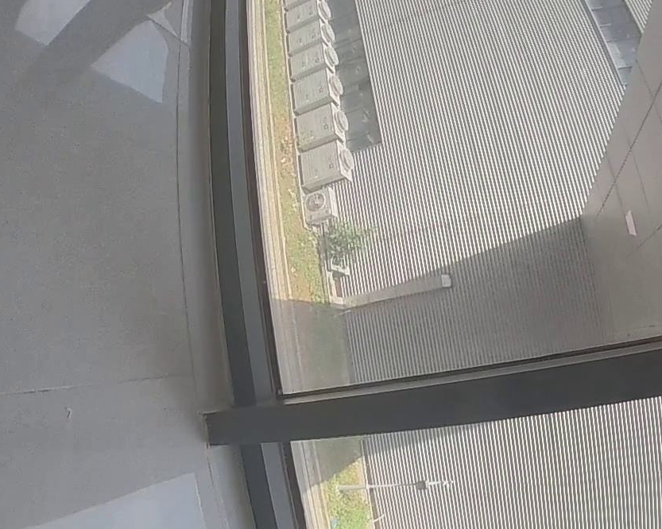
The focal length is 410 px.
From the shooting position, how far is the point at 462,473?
679 mm

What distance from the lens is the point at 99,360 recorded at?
23.34 inches

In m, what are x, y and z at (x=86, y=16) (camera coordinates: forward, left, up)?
(0.693, 0.472, 0.486)

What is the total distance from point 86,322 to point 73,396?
0.115m

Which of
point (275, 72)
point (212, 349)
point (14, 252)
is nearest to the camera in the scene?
point (14, 252)

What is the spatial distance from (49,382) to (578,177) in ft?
3.172

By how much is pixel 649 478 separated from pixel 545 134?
0.711 m

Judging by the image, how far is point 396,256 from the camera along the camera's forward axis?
87.2 cm

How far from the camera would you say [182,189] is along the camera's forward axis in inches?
33.64

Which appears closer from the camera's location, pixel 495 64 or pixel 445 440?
pixel 445 440

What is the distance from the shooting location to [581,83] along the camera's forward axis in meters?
0.754

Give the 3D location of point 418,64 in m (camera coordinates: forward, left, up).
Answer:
(0.939, -0.194, 0.482)

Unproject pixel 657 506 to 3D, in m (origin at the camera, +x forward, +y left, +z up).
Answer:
(0.521, -0.597, -0.426)

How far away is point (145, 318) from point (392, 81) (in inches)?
29.63

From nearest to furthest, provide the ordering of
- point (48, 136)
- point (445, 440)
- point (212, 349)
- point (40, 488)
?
point (40, 488)
point (48, 136)
point (445, 440)
point (212, 349)

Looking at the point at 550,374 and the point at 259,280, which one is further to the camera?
the point at 259,280

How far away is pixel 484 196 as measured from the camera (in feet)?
2.646

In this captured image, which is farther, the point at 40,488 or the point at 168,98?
the point at 168,98

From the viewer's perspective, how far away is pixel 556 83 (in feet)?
2.557

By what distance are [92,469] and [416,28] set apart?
112.8cm

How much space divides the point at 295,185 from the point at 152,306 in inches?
17.48

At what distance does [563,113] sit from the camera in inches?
30.04

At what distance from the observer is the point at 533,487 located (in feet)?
2.035
